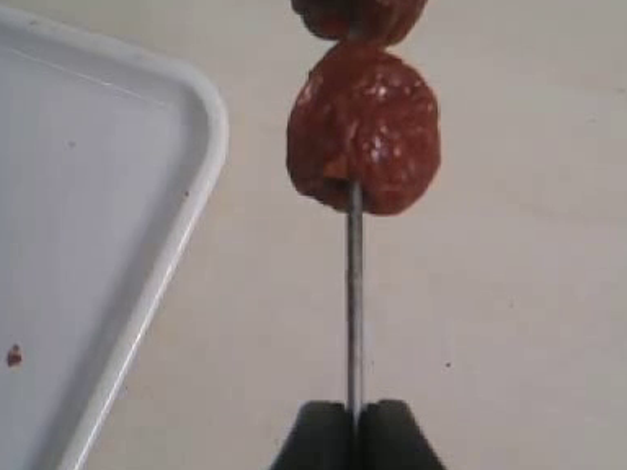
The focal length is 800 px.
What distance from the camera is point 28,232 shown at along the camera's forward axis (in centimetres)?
28.9

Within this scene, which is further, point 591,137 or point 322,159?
point 591,137

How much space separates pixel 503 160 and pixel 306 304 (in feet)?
0.250

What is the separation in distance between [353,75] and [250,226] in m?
0.158

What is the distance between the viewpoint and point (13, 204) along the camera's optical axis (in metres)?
0.294

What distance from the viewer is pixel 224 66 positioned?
0.939 feet

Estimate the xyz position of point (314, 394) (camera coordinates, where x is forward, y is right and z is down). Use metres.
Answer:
(0.245, 0.000, 0.048)

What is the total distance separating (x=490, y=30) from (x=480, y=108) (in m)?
0.028

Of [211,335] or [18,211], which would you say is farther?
[18,211]

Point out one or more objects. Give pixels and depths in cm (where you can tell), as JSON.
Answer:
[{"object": "tray", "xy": [72, 206], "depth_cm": 28.6}, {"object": "metal skewer", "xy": [356, 302]}]

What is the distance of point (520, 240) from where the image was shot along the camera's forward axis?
0.239 metres

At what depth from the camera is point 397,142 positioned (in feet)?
0.364

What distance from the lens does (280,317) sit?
0.255 m

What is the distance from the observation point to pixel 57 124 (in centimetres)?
29.8

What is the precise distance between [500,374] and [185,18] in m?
0.169

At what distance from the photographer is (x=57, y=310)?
27.7 centimetres

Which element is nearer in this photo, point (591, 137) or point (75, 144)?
point (591, 137)

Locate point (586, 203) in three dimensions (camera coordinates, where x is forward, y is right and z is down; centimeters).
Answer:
(23.7, 8.1, -0.9)
